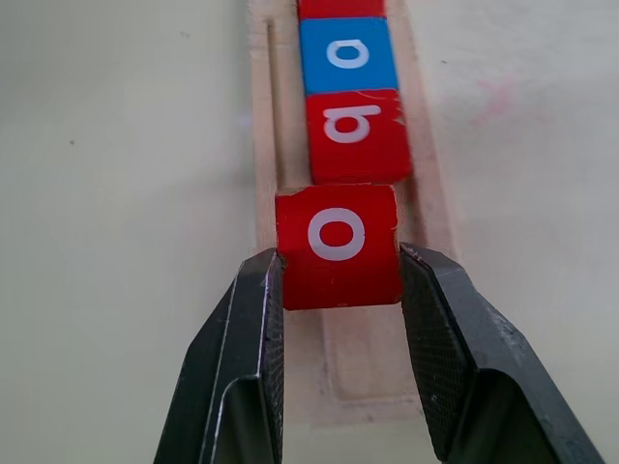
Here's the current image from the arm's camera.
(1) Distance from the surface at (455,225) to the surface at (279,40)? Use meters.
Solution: 0.087 m
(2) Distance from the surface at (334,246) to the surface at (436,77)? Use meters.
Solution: 0.076 m
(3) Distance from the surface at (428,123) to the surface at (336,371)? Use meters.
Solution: 0.082 m
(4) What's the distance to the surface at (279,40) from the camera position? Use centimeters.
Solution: 13.4 cm
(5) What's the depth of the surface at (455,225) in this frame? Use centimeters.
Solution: 11.6 cm
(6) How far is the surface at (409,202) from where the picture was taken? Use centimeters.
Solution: 12.2 cm
